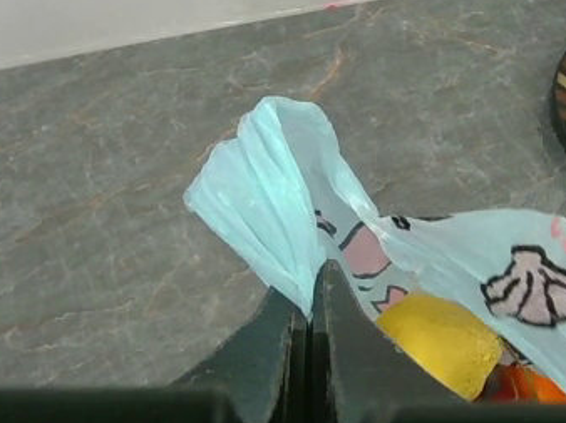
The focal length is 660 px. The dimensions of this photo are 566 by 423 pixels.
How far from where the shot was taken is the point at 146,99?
0.617m

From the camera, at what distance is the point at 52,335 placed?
1.674 ft

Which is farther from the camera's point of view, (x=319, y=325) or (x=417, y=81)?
(x=417, y=81)

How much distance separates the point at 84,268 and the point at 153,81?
195 mm

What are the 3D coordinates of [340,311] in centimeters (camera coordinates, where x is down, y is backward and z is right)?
(1.7, -11.3, 1.0)

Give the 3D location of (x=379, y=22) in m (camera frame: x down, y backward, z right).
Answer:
(-0.187, -0.640, 0.095)

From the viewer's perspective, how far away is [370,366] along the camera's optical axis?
8.9 centimetres

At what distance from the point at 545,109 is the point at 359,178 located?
0.182 metres

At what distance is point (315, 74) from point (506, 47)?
18.4 cm

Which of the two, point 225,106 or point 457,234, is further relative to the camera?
point 225,106

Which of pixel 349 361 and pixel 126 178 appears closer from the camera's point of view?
pixel 349 361

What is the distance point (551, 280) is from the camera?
0.816 ft

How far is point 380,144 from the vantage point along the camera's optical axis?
1.867ft

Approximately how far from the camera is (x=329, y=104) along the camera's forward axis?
0.596 metres

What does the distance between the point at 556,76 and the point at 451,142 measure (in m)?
0.110

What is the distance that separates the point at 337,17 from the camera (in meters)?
0.648

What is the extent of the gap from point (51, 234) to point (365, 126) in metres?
0.283

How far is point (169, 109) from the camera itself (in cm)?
60.8

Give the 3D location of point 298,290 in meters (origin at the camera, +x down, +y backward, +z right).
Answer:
(0.015, -0.125, 0.003)

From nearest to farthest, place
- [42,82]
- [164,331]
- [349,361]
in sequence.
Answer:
[349,361] < [164,331] < [42,82]

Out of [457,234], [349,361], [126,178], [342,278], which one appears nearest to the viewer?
[349,361]

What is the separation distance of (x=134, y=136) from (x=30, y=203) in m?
0.105

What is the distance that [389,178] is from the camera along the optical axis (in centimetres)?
55.2
